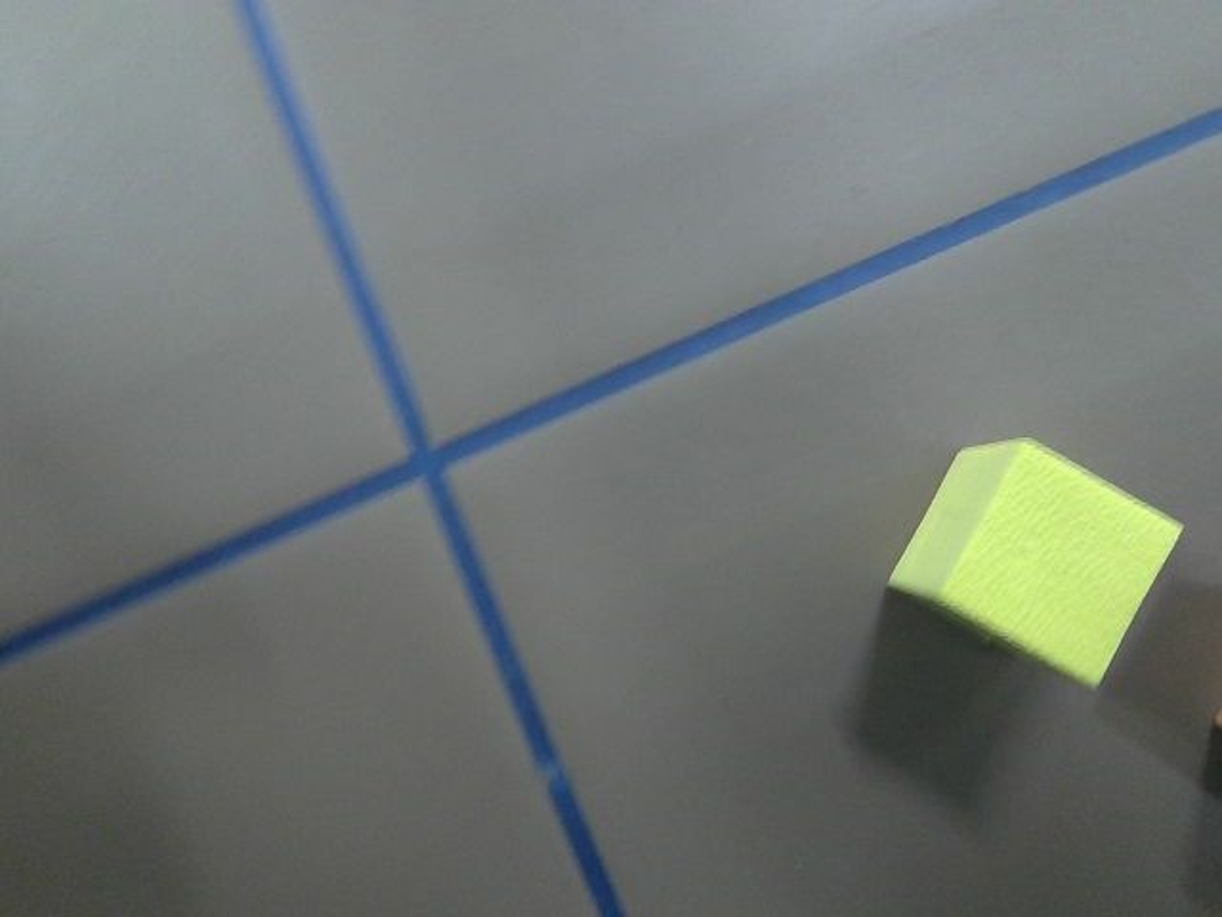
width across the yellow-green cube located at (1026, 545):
0.08 metres
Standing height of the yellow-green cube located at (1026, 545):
0.06 metres
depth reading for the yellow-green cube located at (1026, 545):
0.30 metres
